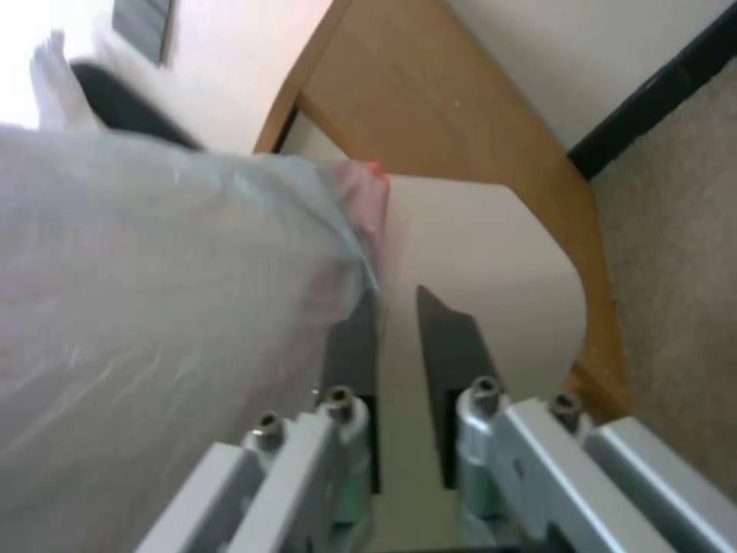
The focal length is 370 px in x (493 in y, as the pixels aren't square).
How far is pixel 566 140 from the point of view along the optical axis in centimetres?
59.8

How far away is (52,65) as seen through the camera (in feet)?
2.145

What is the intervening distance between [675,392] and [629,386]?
0.147ft

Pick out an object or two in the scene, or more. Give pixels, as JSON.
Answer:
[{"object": "bag", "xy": [154, 307]}]

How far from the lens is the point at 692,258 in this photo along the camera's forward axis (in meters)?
0.420

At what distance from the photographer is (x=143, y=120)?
73.9cm

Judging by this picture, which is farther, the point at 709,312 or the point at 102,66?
the point at 102,66

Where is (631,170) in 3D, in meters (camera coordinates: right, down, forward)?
(0.384, -0.119, 0.545)

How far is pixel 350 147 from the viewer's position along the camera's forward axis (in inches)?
11.69

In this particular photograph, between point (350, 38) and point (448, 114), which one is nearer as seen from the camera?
point (350, 38)

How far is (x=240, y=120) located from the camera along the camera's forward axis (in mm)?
723

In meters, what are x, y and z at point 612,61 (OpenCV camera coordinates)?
(0.341, -0.229, 0.522)

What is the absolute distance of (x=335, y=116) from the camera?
293mm

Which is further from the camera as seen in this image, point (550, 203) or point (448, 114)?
point (550, 203)

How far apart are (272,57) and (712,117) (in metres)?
0.638

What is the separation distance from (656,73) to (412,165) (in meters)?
0.429

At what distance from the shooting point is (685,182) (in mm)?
466

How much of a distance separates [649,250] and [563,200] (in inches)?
4.39
